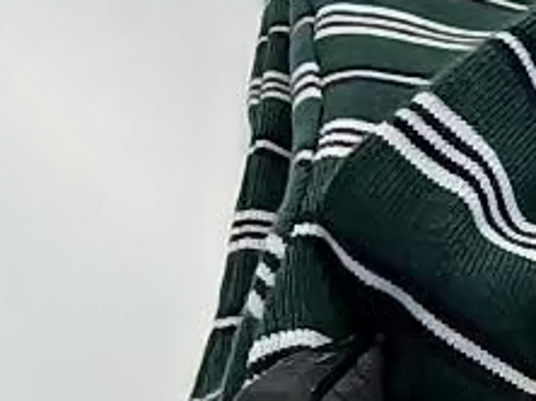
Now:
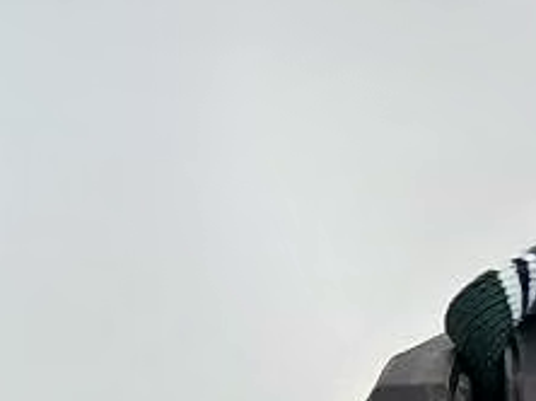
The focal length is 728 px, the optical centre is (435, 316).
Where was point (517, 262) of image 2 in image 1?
moved
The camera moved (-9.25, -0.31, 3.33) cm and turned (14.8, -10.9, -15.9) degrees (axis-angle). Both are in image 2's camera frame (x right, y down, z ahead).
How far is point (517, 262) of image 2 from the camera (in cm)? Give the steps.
Match in image 1: it moved, so can't triangulate
Depth by eye ≈ 8.2 cm
